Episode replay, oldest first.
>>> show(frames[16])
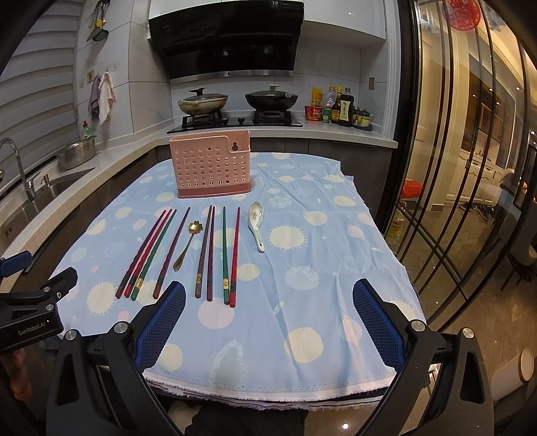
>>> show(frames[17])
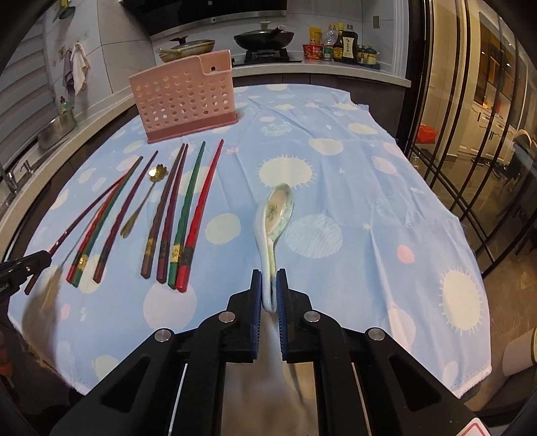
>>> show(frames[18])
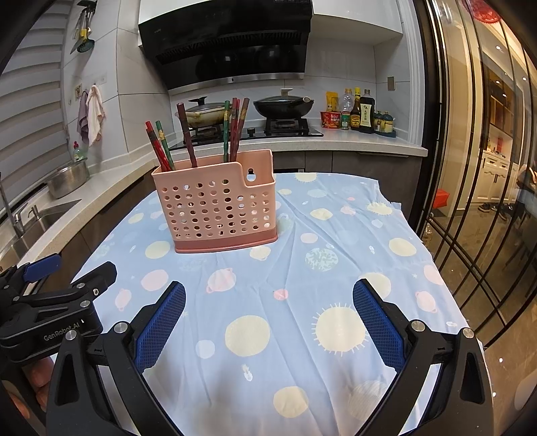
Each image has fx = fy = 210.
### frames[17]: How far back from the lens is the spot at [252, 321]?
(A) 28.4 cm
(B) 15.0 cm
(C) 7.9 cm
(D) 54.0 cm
(C)

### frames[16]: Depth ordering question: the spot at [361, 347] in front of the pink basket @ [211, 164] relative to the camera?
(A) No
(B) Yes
(B)

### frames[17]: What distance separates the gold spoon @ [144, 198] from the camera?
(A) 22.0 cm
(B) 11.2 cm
(A)

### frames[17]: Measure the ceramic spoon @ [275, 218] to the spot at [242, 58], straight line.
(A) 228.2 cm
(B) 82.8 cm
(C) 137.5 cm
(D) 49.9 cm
(C)

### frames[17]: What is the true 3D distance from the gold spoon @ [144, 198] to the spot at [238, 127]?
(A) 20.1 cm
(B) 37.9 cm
(A)

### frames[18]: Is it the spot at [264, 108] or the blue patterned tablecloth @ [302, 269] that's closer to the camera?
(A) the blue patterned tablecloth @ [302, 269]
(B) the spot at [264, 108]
(A)

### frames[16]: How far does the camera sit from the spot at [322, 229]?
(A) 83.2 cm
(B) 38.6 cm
(B)

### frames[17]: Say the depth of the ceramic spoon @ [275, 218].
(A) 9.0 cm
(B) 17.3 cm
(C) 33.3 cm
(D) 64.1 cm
(B)

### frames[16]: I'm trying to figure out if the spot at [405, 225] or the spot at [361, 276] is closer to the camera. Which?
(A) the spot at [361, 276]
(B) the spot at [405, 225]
(A)

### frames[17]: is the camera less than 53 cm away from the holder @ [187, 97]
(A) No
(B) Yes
(B)

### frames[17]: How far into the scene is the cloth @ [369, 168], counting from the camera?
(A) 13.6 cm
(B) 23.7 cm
(B)

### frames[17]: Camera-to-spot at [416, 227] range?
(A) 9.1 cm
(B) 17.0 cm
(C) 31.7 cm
(B)

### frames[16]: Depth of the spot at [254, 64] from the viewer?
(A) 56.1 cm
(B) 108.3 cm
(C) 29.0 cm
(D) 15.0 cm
(B)

